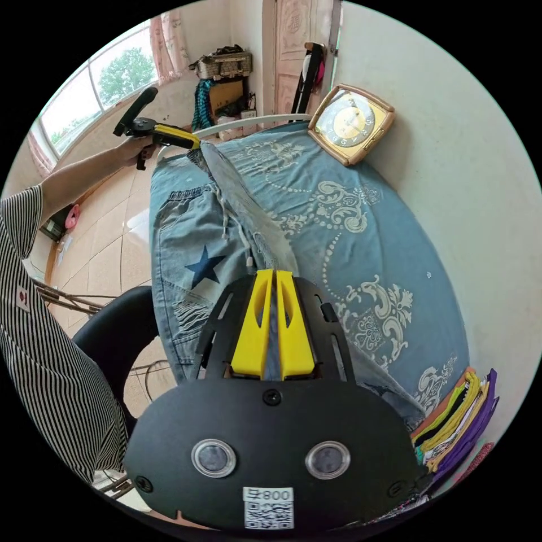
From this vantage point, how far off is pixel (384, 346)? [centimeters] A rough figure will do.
29 cm.
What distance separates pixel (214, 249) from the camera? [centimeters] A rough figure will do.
33 cm.
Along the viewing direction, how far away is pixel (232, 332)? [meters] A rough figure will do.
0.07 m.
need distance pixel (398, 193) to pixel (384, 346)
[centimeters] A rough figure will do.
52 cm.
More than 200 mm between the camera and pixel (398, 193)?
Yes.
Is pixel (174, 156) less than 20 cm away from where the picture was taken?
No.
